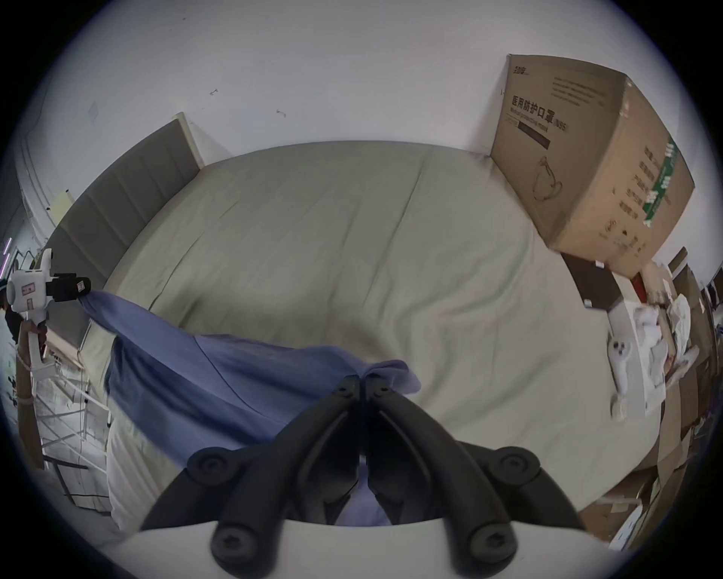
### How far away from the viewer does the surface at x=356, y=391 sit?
roughly 0.089m

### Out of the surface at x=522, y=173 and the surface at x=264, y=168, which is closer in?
the surface at x=522, y=173

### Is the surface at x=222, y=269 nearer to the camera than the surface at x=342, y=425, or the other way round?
the surface at x=342, y=425

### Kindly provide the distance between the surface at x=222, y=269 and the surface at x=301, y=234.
roughly 0.188m

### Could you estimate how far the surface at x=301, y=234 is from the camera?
roughly 0.429m

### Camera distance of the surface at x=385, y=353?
roughly 0.287m

